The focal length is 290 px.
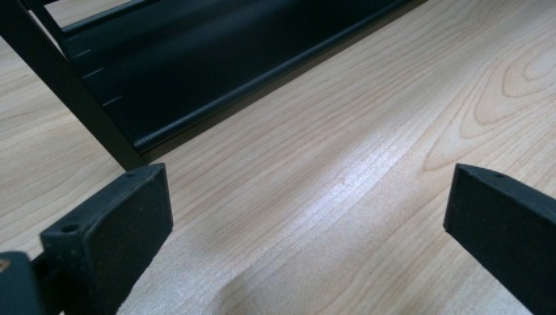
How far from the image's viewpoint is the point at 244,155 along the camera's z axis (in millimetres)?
213

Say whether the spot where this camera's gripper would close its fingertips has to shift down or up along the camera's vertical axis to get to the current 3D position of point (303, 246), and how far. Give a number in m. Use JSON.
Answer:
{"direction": "down", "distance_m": 0.043}

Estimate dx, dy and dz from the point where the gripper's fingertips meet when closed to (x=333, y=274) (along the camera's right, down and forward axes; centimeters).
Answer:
(2.0, 5.5, 3.9)

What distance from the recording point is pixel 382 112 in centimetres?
22.7

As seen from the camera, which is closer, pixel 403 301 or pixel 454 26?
pixel 403 301

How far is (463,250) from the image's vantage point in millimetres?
153

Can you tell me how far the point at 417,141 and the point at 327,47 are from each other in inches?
5.06

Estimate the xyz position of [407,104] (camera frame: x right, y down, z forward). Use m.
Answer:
(0.105, -0.044, 0.230)

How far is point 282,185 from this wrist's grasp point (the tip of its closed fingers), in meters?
0.080

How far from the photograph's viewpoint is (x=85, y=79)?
27.8 cm

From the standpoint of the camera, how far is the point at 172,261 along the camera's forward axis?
0.167 metres

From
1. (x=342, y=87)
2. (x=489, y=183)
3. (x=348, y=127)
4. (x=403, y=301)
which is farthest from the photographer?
(x=342, y=87)

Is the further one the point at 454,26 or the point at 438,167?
the point at 454,26

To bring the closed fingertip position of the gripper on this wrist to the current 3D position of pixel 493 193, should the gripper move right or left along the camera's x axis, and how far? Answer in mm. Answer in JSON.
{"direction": "right", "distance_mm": 49}

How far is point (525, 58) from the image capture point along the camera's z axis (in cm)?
25.0

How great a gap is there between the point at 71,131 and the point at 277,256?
218mm

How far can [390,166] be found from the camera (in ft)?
0.634

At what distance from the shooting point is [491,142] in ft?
0.644

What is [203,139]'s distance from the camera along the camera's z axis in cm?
22.9

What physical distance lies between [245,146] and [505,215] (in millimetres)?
170

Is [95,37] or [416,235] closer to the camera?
[416,235]

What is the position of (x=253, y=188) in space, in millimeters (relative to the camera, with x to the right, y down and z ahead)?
(-16, 20, 194)

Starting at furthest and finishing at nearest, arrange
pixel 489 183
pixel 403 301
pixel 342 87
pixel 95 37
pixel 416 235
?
pixel 95 37 → pixel 342 87 → pixel 416 235 → pixel 403 301 → pixel 489 183

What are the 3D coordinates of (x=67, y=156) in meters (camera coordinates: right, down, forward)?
(-0.172, -0.001, 0.231)

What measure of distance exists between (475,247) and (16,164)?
0.312 metres

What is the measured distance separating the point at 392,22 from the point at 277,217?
0.262m
